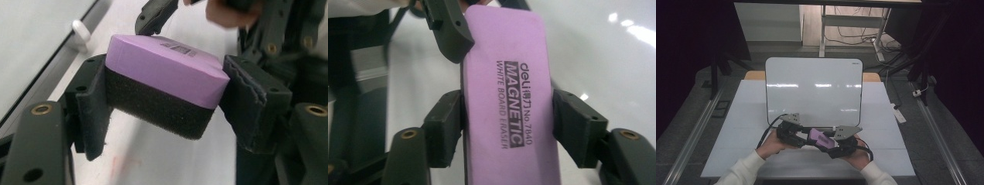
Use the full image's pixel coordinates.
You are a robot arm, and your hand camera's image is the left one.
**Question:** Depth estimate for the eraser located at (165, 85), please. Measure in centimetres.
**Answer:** 9.2 centimetres

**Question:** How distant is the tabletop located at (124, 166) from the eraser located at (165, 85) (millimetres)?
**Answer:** 116 millimetres

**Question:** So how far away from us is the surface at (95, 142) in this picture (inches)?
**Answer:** 3.2 inches

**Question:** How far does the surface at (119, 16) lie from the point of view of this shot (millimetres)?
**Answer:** 281 millimetres

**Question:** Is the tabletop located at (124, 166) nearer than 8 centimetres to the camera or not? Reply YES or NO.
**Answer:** NO

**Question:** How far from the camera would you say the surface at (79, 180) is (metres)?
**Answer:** 0.163 metres

